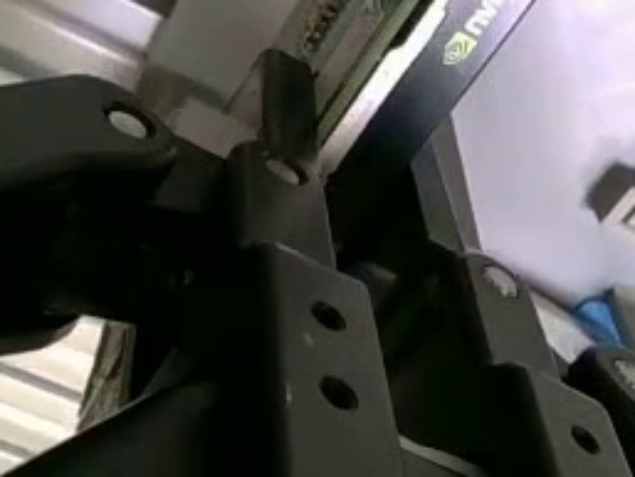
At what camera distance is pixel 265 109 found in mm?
136

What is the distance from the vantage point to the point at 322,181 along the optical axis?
0.132 m

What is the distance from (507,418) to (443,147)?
0.059m

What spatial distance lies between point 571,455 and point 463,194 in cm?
6.0

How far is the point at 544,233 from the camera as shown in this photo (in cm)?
31.7

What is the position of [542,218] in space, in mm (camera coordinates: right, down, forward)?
(72, -7, 314)

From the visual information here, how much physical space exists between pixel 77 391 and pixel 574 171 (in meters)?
0.198

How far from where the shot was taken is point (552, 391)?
9.9 cm

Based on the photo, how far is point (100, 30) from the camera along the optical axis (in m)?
0.283

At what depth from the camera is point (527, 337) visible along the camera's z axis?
0.371ft

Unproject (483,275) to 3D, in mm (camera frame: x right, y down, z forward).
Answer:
(20, 4, 121)

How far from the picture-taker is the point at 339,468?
0.074 metres

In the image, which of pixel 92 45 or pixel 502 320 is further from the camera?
pixel 92 45

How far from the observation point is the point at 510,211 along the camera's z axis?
312 millimetres

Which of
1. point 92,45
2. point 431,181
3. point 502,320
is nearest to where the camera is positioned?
point 502,320

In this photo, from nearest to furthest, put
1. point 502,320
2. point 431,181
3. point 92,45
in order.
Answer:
point 502,320
point 431,181
point 92,45

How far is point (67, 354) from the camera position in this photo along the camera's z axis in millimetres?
358

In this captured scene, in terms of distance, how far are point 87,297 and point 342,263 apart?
39 millimetres

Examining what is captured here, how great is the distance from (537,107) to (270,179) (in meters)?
0.191

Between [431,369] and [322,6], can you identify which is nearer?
[431,369]

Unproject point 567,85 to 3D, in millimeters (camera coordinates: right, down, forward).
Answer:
(73, -45, 286)
